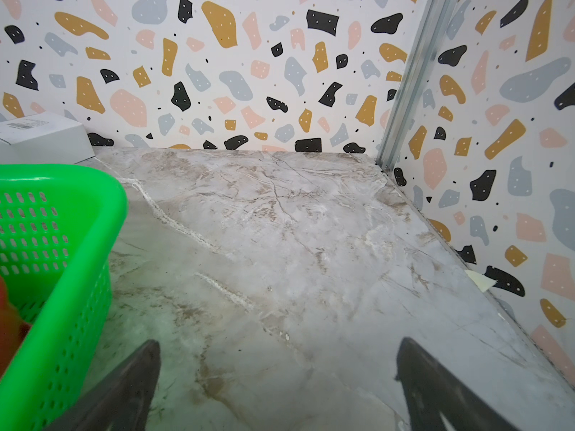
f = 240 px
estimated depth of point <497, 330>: 0.230 m.
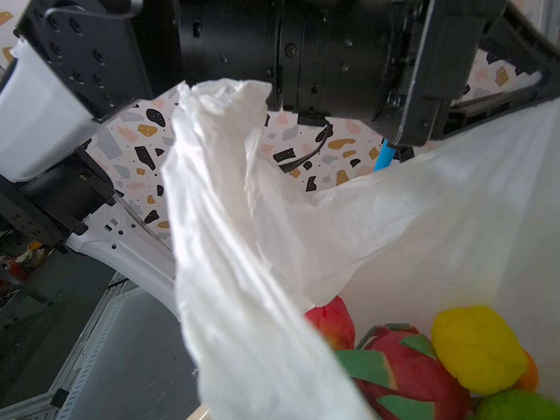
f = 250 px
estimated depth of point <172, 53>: 0.142 m.
